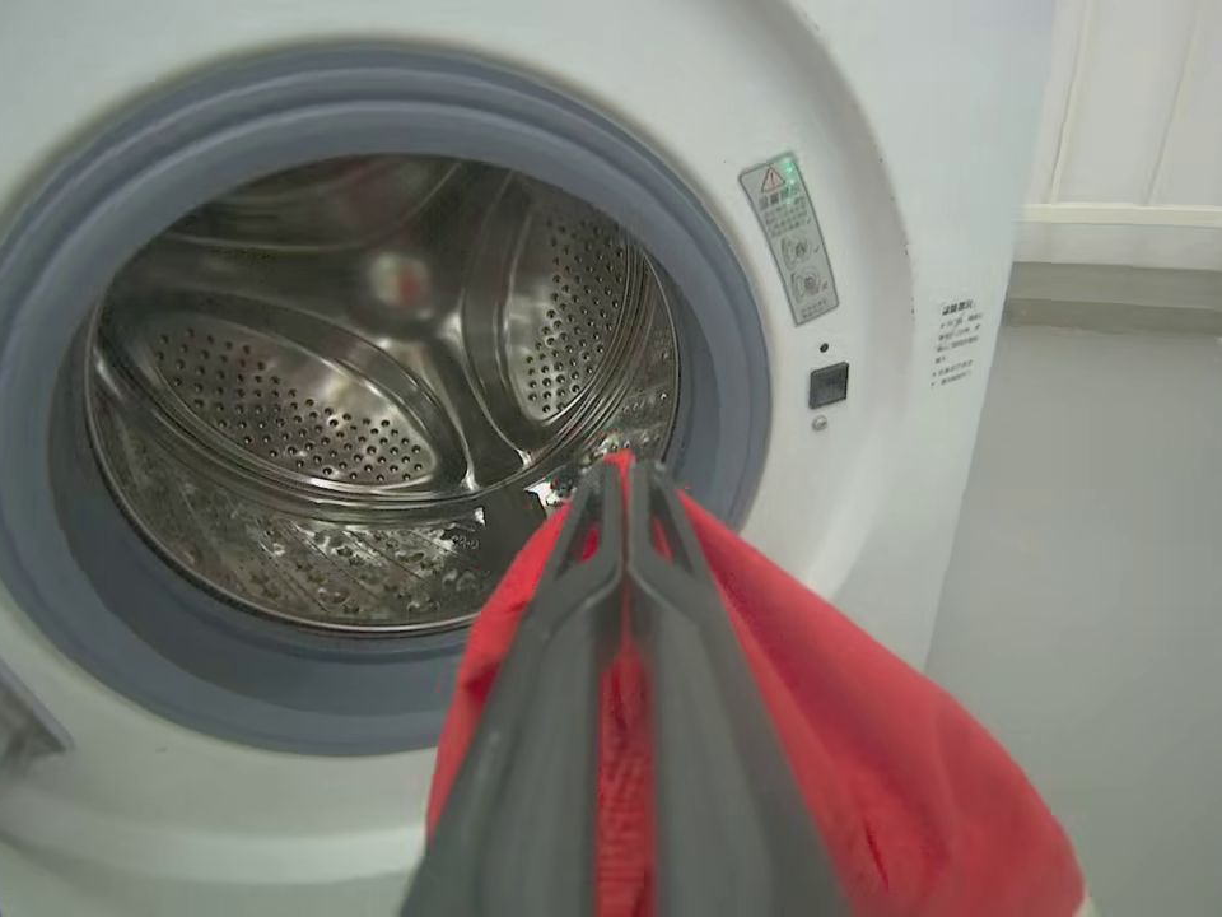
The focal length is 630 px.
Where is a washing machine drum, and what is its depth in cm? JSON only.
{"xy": [364, 291], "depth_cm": 59.0}
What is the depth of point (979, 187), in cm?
28.5
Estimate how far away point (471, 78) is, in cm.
21.3
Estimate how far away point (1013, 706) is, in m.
0.674
